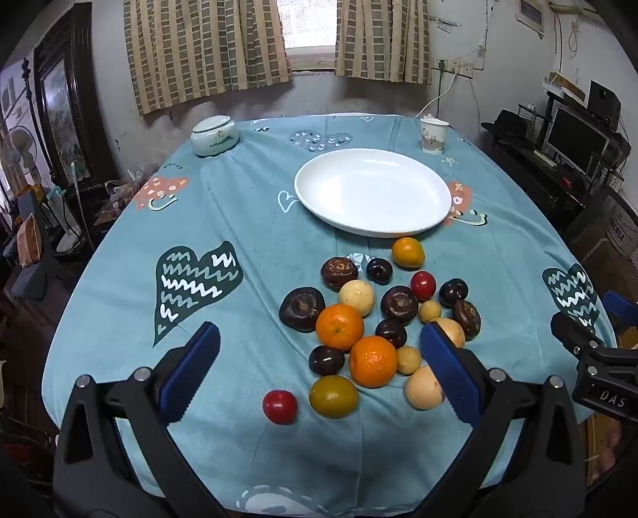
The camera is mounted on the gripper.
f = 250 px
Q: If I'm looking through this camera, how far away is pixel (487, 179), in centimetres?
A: around 41.2cm
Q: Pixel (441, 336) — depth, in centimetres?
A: around 9.0cm
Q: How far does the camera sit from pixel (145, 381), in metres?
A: around 0.055m
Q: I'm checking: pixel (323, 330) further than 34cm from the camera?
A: no
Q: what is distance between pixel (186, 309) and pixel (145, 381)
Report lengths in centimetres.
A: around 22.7cm
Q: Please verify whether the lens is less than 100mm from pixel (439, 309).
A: no
